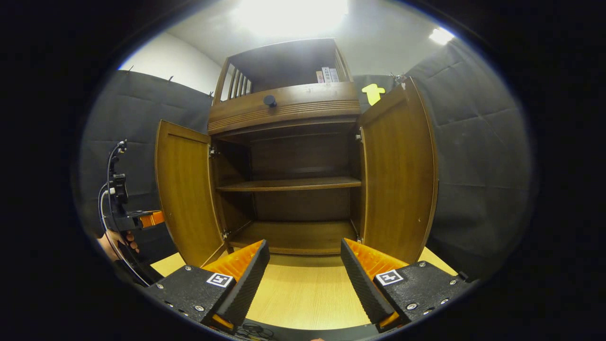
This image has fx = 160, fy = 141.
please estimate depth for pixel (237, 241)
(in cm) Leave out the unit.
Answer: 55.2
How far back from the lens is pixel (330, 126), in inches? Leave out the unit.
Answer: 20.3
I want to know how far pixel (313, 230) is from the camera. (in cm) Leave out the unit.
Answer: 70.2
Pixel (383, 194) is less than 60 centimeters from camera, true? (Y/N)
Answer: Y
